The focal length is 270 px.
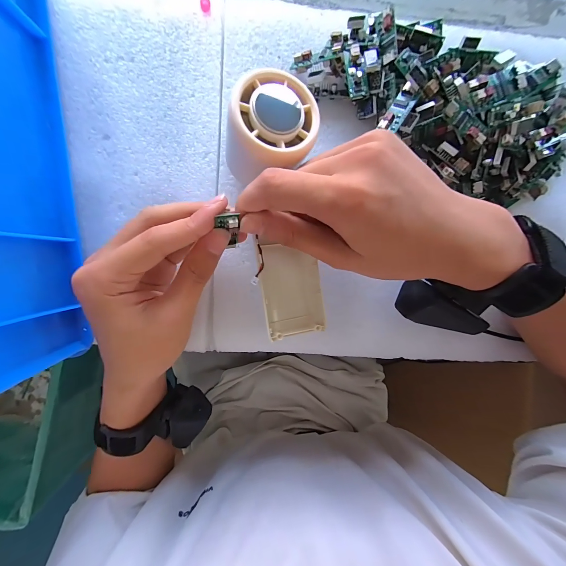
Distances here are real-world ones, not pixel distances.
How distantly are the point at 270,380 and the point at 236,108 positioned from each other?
312 millimetres

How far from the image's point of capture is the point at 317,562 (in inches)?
6.63

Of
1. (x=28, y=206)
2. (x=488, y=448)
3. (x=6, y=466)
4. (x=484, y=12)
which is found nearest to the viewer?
(x=28, y=206)

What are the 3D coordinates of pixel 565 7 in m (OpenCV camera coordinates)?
(0.263, -0.258, 0.250)

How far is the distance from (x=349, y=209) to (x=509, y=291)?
0.367 ft

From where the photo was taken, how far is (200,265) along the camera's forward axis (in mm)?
164

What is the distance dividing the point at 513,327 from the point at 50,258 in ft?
1.197

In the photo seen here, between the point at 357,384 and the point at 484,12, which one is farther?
the point at 357,384

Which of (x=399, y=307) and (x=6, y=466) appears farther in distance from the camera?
(x=6, y=466)

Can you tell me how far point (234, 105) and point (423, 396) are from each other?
0.544 metres

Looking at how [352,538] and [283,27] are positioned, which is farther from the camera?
[283,27]

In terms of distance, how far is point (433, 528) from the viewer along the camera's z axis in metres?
0.197

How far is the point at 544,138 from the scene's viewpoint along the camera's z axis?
19.3cm

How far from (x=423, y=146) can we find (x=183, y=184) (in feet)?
0.626

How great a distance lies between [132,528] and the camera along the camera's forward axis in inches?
8.54

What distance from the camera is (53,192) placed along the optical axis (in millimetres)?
197

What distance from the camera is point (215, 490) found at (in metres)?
0.237

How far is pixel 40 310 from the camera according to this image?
0.597 ft

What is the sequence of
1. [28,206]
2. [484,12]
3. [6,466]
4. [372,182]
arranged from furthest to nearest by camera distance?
1. [6,466]
2. [484,12]
3. [28,206]
4. [372,182]

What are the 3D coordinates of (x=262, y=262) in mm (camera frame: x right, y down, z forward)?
(-13, -14, 175)

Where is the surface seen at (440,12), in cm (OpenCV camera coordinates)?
(14.4, -24.7, 24.5)

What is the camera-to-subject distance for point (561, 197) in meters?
0.237

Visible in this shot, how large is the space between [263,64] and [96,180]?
157 mm
